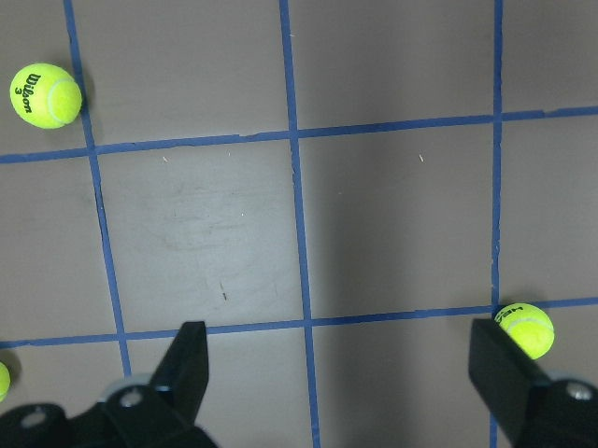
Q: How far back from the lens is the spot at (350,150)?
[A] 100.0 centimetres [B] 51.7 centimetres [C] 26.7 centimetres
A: B
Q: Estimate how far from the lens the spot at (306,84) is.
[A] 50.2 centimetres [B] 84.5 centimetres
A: A
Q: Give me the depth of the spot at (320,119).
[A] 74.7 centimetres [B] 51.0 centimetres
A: B
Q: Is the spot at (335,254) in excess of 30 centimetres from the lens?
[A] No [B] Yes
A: B
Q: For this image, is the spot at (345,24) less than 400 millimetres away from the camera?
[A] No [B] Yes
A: A
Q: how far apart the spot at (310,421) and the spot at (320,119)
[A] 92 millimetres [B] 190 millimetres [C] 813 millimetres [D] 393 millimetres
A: D
